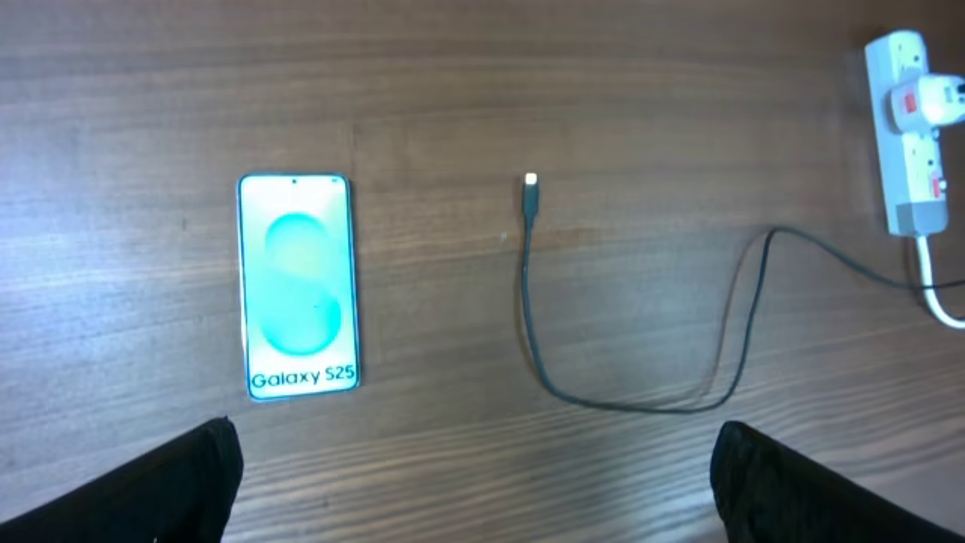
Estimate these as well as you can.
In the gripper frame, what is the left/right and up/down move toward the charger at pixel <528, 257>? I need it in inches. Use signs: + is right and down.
1.4, 3.3
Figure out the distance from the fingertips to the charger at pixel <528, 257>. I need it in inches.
11.3
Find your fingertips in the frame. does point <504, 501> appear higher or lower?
lower
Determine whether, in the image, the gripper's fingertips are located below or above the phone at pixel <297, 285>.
below
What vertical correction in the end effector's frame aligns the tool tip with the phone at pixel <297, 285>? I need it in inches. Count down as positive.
3.0
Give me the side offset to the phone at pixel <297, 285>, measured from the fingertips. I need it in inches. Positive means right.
-4.8
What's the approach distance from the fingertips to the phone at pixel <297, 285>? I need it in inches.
8.3
